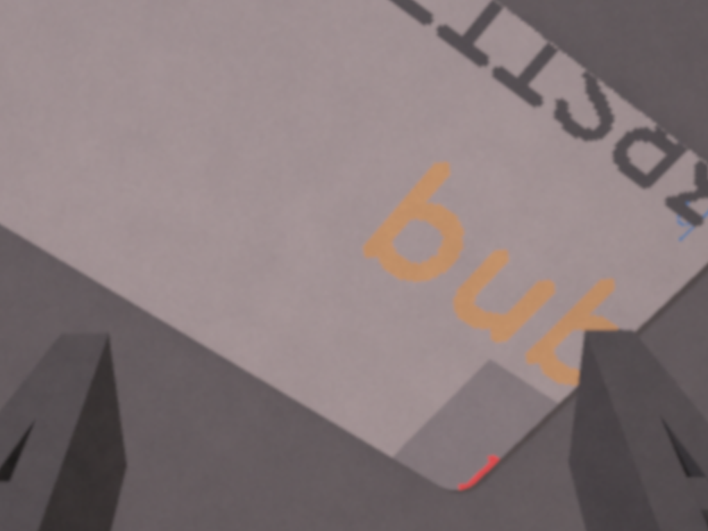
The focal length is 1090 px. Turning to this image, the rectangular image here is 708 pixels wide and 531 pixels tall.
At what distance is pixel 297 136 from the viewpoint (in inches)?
4.71

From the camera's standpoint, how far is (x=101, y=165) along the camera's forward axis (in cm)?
12.2

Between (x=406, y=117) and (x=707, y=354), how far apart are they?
4.9cm

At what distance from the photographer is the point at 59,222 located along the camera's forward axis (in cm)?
12.5

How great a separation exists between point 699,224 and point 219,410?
0.207 ft

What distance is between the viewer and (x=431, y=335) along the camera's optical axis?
5.22 inches

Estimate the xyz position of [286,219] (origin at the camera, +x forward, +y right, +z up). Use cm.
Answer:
(12.5, -0.8, 0.5)

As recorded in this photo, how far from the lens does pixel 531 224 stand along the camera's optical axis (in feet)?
0.409

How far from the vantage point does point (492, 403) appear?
0.451 ft

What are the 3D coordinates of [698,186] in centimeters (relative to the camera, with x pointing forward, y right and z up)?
(12.2, 3.8, 0.9)

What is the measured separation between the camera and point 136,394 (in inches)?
5.46

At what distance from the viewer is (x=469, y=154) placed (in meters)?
0.120

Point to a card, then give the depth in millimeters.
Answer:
[292, 129], 119 millimeters
